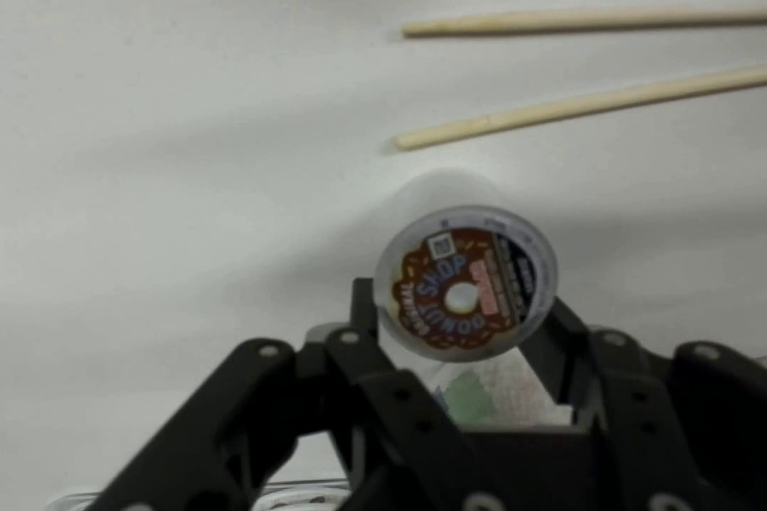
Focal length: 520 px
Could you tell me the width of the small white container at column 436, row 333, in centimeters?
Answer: 4.6 centimeters.
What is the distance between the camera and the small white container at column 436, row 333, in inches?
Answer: 5.7 inches.
